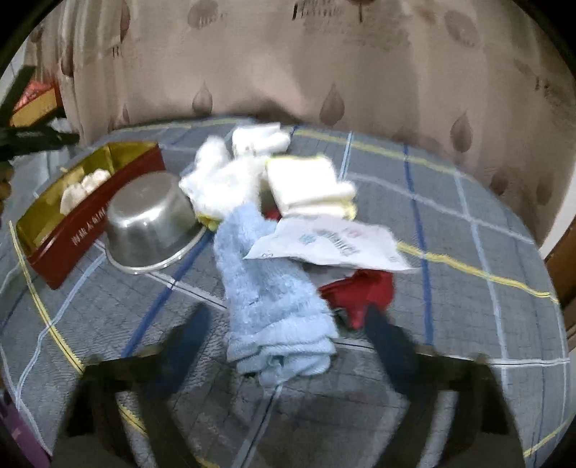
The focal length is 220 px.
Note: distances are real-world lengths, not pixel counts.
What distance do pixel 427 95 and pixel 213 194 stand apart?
38.4 cm

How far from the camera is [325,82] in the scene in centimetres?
31.1

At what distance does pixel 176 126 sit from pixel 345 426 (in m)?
0.578

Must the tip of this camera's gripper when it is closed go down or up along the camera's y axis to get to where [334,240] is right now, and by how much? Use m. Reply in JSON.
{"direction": "up", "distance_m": 0.039}

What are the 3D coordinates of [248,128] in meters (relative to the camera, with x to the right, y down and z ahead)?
(-0.059, -0.176, 0.300)

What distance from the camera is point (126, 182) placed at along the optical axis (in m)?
0.212

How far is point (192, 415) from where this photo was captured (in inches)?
3.77

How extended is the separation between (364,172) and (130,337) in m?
0.328

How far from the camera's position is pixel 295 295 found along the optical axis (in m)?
0.106

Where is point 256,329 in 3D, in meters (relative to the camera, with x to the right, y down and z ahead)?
(-0.016, 0.045, 0.112)

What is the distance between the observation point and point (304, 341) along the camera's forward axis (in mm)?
95

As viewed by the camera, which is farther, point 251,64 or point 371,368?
point 251,64

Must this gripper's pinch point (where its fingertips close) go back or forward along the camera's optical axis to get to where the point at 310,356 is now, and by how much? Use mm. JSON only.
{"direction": "back", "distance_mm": 28}

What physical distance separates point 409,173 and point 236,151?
265mm

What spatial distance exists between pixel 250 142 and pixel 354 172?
0.153 meters

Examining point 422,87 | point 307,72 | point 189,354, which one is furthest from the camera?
point 307,72

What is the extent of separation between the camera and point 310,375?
0.398 feet

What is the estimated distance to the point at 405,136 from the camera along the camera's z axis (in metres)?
0.342

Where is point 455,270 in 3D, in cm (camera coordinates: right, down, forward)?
(17.7, 2.8, 18.3)

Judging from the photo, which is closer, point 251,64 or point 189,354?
point 189,354

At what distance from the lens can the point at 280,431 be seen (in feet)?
0.311

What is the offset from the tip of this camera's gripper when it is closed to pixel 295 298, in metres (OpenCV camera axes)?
(0.003, -0.011, -0.025)

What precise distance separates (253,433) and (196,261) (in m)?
0.140

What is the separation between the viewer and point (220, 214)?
16.8 centimetres

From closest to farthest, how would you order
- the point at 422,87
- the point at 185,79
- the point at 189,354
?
the point at 189,354 < the point at 422,87 < the point at 185,79

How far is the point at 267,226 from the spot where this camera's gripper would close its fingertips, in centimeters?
4.9
